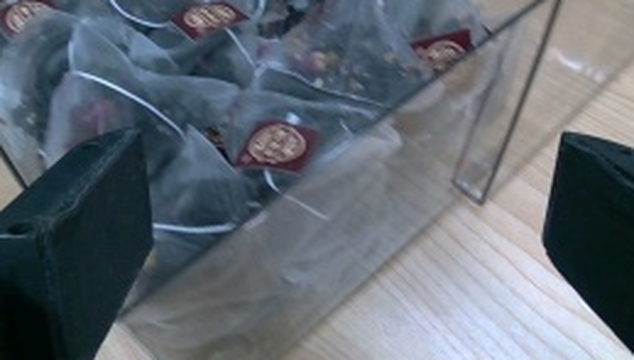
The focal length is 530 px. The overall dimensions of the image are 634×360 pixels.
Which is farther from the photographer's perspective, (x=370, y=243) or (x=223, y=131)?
(x=370, y=243)

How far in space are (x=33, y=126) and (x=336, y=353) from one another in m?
0.13

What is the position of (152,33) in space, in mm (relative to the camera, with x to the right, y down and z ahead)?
(-53, -48, 169)

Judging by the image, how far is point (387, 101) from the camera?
0.499ft

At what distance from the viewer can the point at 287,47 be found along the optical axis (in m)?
0.16

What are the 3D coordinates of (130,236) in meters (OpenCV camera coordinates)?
(-0.031, 0.009, 0.089)

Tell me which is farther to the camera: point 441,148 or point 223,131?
point 441,148

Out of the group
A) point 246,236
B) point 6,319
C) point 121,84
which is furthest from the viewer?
point 121,84

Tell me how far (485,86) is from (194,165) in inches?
3.68

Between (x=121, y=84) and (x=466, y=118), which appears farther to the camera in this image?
(x=466, y=118)

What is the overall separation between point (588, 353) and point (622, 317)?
13.3cm

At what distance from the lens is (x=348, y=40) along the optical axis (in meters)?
0.15

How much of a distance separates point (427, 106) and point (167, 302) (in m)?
0.09

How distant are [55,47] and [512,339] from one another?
0.617 feet

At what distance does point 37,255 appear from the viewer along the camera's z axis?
0.06m

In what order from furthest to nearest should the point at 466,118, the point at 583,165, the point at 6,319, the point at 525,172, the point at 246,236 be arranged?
the point at 525,172 > the point at 466,118 > the point at 246,236 > the point at 583,165 > the point at 6,319

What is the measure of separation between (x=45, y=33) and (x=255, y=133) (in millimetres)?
79

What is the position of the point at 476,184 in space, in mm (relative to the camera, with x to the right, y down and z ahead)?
(69, 2, 233)

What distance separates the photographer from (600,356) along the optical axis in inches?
7.78

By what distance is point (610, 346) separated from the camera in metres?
0.20

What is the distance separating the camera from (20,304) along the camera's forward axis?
0.07 metres

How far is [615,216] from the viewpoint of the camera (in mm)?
82

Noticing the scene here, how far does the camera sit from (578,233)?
0.300 feet
